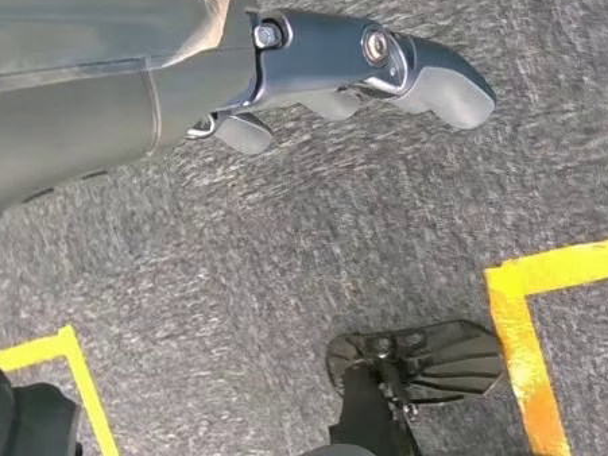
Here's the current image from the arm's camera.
Input: If I'm looking through this camera, how far away is point (599,315)? A rough figure will do.
Output: 46 cm or so.
Input: What's the z-distance of point (504,445) from the camera? A rough figure will do.
Output: Roughly 52 cm from the viewpoint.
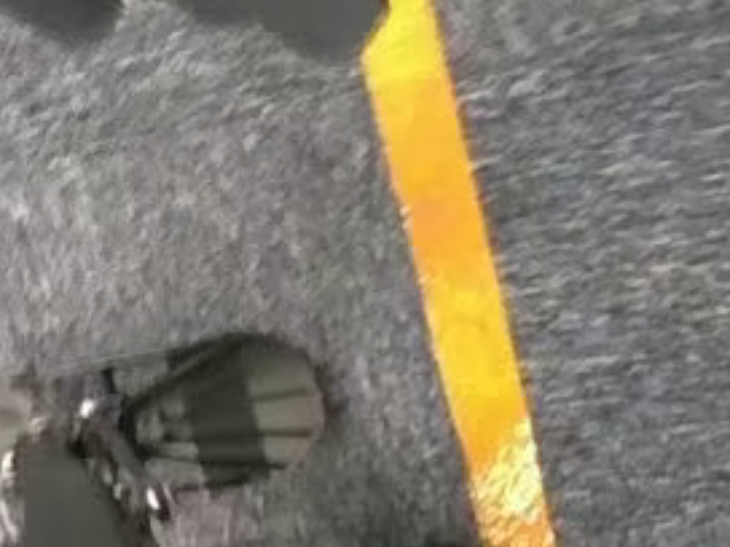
Input: If I'm looking through this camera, how far away is the yellow tape rectangle near (446,237)? A rough figure will do.
Output: 51 cm or so.
Input: What's the z-distance of point (618,269) from the camera? A rough figure will do.
Output: Roughly 51 cm from the viewpoint.
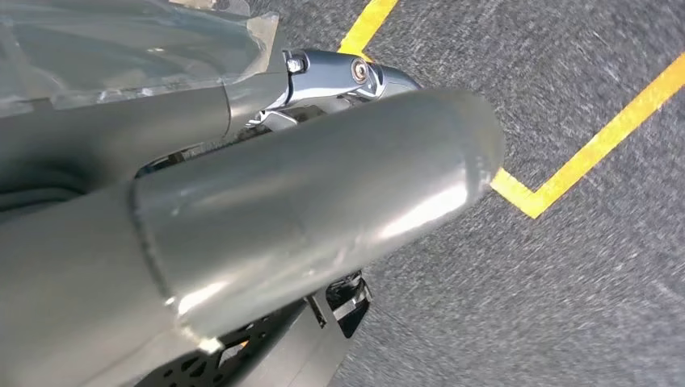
Input: If I'm looking through this camera, how far away is the yellow tape near (590,153)? A rough figure will do.
Output: 59 cm or so.
Input: What's the z-distance of point (602,147) from the camera? A rough figure will do.
Output: Roughly 58 cm from the viewpoint.
